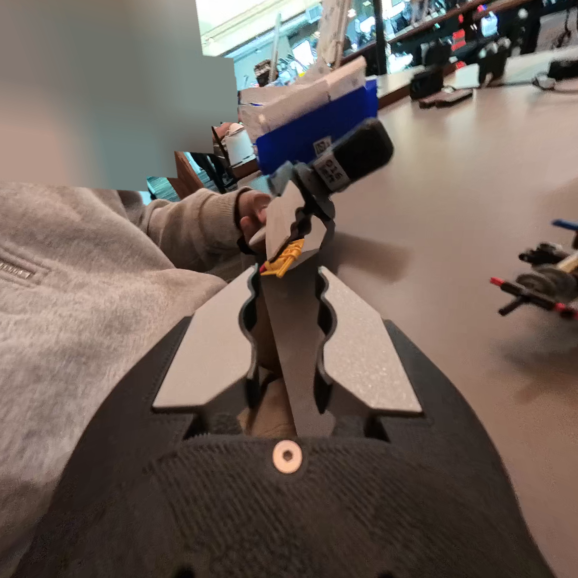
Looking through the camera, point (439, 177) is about 329 millimetres away.
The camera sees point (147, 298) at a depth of 231 millimetres.
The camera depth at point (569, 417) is 122 millimetres.
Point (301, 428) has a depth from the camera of 164 millimetres.
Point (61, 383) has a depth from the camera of 141 millimetres.
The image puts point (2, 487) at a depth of 105 millimetres.
